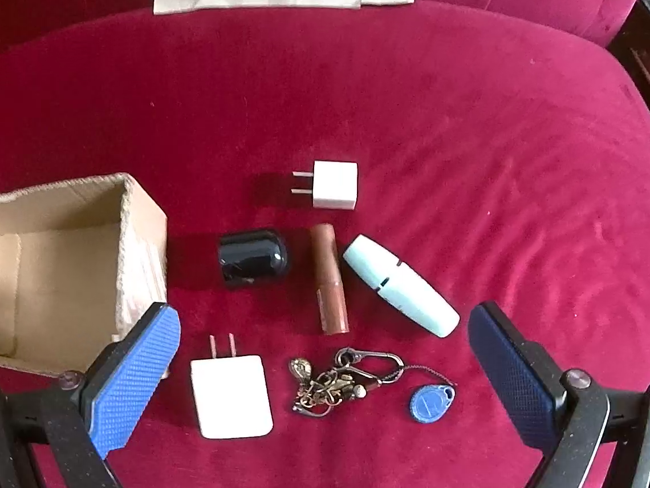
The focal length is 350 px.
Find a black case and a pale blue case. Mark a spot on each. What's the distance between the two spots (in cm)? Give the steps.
Black case: at (252, 258), depth ≈ 20.7 cm
Pale blue case: at (398, 283), depth ≈ 21.4 cm
Gap across the image ≈ 9.1 cm
Depth gap = 21.4 − 20.7 = 0.7 cm
Straight-line distance = √(gap across the image² + depth gap²) = √(9.1² + 0.7²) = 9.1 cm
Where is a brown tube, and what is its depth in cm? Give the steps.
Location: (329, 278)
Opposite edges: (321, 224), (336, 334)
Apparent span = √((336 − 321)² + (334 − 224)²) = 111 px
Physical span ≈ 7.2 cm
Distance = focal length × physical span ÷ apparent span = 350 × 7.2 ÷ 111 = 22.7 cm
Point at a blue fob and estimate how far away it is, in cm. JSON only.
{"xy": [430, 402], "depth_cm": 20.1}
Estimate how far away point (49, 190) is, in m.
0.170
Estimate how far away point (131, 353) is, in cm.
7.9
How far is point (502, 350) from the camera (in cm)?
8.5
